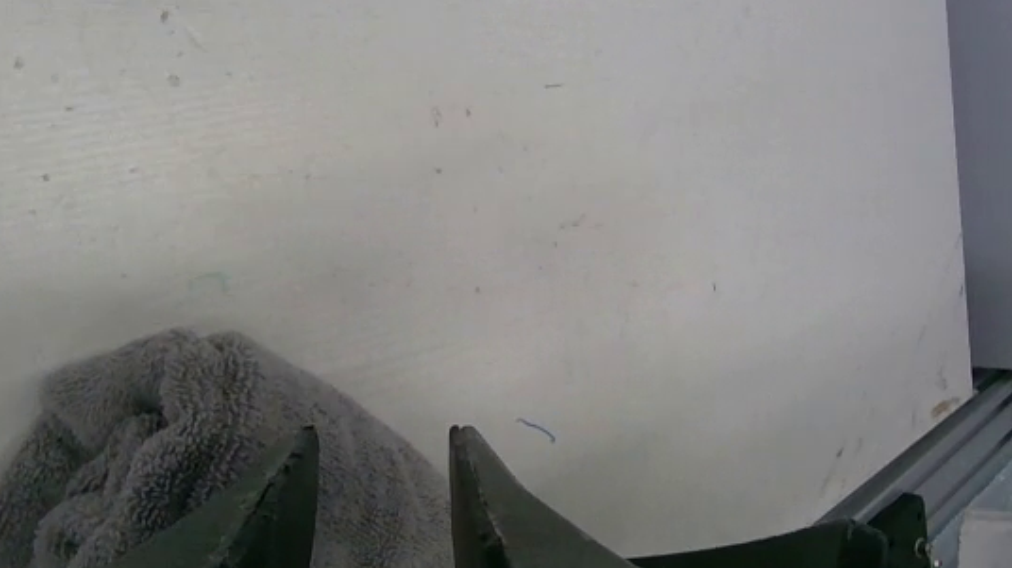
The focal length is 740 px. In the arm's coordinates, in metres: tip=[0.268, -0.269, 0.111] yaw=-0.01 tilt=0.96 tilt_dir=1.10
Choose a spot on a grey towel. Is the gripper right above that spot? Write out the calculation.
Grey towel: at (146, 427)
Going straight down, the gripper lands at: (272, 401)
Error right in the image ≈ -0.032 m
Error up in the image ≈ -0.005 m
Image right, in the arm's axes = (cos(yaw), sin(yaw)) = (cos(-0.01), sin(-0.01)) = (1.000, -0.010)
Image up, in the arm's axes = (-sin(yaw), cos(yaw)) = (0.010, 1.000)
Move = error right · image right + error up · image up = -0.032 · (1.000, -0.010) + (-0.005) · (0.010, 1.000) = (-0.032, -0.005) m
Target = tip + move = (0.268, -0.269) + (-0.032, -0.005) = (0.236, -0.274) m
Distance to move = √((-0.032)² + (-0.005)²) = 0.032 m
Lined up (within 0.02 m)? 0.032 ≥ 0.02, so no
